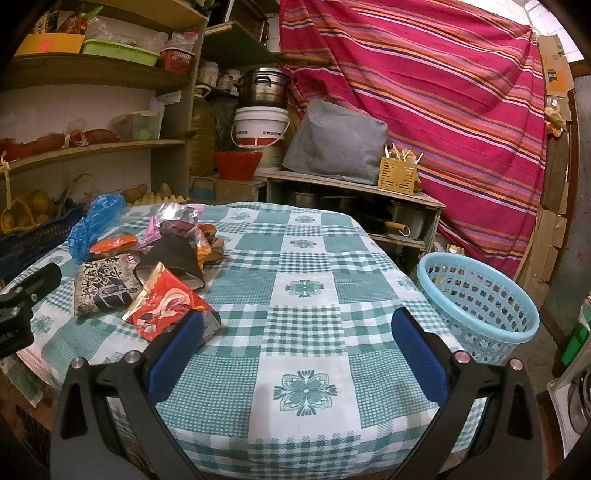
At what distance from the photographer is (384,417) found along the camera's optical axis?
124 millimetres

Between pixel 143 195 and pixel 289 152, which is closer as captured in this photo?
pixel 143 195

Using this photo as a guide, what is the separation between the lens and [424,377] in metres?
0.067

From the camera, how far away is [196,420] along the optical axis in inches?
4.44

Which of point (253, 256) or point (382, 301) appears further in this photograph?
point (253, 256)

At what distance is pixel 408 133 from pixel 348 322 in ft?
3.762

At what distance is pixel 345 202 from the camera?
1.189 meters

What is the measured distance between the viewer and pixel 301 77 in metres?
1.110

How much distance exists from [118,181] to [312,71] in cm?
118.8

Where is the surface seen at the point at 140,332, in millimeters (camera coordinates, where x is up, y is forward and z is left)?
(-88, 170, 151)

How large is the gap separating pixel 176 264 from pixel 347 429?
235 millimetres

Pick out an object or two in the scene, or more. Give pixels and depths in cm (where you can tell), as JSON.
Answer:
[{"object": "light blue basket", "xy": [477, 299], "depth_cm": 35.4}, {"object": "striped curtain", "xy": [425, 81], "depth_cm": 88.8}, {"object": "red packet", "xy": [166, 303], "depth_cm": 20.5}, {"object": "low cabinet", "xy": [355, 192]}]

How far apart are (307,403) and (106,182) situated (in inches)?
41.75

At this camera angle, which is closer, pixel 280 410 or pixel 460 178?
pixel 280 410

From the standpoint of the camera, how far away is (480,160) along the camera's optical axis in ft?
3.011

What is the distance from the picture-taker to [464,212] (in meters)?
1.045

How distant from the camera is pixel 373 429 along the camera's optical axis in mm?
115

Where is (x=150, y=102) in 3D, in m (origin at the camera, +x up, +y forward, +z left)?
(0.644, 0.742, 0.679)
